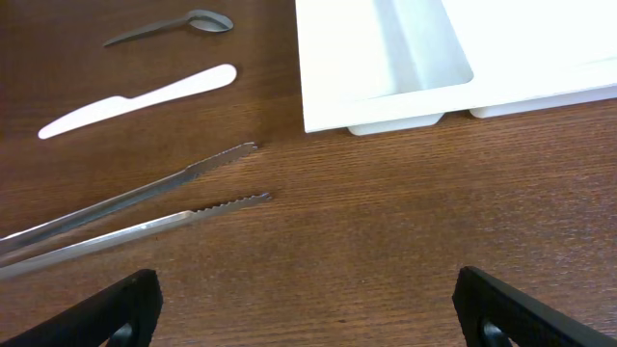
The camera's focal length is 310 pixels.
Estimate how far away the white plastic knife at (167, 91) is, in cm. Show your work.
Physical size ≈ 17.5 cm
Edge pixels: (41, 128), (236, 71)
Size in the image = √((236 - 41)² + (128 - 71)²) = 203 px
Distance = focal length × physical size / size in the image = 310 × 17.5 / 203 = 26.7 cm
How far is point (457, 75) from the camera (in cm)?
18.7
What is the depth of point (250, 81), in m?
0.251
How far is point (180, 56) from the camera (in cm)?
28.0
